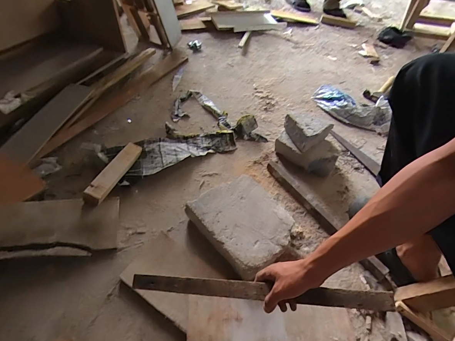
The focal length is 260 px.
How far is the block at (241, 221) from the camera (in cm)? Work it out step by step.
Edge pixels: (216, 186), (282, 260)
Physical size ≈ 26.8 cm
Apparent size = sqrt((282 - 216)^2 + (260 - 186)^2) = 99 px
Distance = focal length * physical size / apparent size = 260 * 26.8 / 99 = 70.4 cm
